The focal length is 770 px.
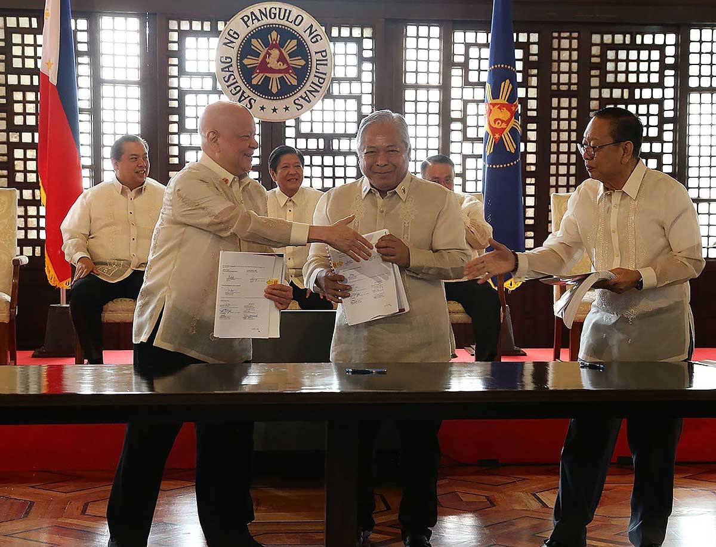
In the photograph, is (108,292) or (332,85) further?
(332,85)

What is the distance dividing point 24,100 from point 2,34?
454 millimetres

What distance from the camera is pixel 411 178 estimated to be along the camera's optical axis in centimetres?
235

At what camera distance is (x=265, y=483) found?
10.2 feet

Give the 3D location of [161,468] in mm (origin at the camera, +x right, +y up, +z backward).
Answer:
(-529, -526, -2074)

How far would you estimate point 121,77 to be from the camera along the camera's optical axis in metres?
5.25

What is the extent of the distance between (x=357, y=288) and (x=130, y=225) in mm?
2331

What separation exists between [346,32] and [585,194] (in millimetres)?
3400

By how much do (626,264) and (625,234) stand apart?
0.29 feet

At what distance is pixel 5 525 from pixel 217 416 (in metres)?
1.40

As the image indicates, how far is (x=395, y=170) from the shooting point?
2270mm

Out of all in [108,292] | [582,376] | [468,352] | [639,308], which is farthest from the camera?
[468,352]

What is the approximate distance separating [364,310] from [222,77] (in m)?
2.87

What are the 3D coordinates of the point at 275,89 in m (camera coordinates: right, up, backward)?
(-0.50, 1.12, -4.69)

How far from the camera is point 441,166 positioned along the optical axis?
4281mm

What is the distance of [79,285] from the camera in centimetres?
400

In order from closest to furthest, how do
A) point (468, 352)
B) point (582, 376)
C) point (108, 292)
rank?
point (582, 376), point (108, 292), point (468, 352)

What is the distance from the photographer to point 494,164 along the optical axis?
15.5 ft

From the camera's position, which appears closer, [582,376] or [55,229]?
[582,376]

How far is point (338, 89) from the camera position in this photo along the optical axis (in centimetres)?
539

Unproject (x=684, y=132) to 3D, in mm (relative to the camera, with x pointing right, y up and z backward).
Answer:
(2343, 1010, -5516)

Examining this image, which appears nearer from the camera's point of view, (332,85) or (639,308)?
(639,308)

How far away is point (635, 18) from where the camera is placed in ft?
17.7
